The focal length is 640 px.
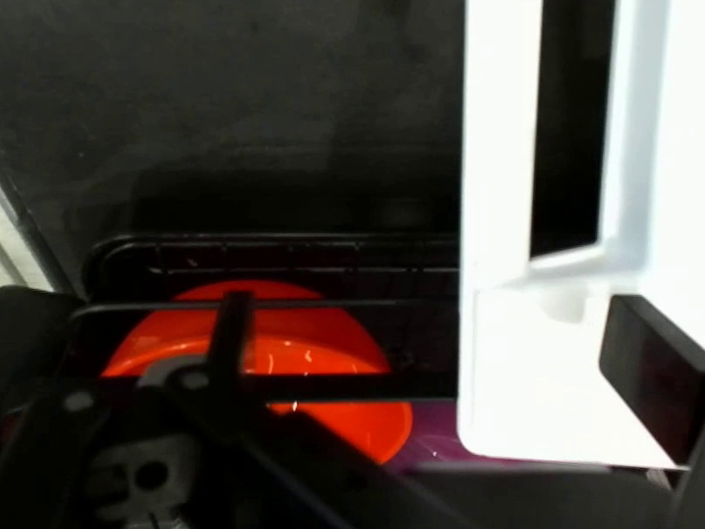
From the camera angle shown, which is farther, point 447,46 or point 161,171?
point 161,171

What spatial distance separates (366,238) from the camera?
0.255m

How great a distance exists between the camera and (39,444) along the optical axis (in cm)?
9.3

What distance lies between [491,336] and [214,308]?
0.100 meters

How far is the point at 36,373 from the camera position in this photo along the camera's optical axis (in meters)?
0.226

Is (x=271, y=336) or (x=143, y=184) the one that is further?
(x=143, y=184)

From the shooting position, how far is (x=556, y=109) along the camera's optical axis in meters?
0.279

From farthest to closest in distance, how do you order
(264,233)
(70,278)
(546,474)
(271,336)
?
(70,278) > (264,233) > (271,336) > (546,474)

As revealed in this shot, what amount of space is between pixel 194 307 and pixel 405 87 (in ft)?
0.413

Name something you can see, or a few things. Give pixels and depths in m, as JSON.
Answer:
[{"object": "black rack", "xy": [313, 261], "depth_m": 0.259}]

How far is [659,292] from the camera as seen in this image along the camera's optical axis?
17.4 centimetres

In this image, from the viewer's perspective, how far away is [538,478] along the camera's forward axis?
9.6 centimetres

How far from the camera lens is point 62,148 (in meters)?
0.276

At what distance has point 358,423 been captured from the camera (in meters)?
0.250

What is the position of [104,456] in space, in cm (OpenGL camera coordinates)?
(-3.8, -2.9, -9.6)

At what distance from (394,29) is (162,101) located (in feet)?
0.327

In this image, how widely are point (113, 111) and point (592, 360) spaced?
20.8 centimetres

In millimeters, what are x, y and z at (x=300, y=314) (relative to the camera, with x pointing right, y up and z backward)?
(-20, -19, -243)
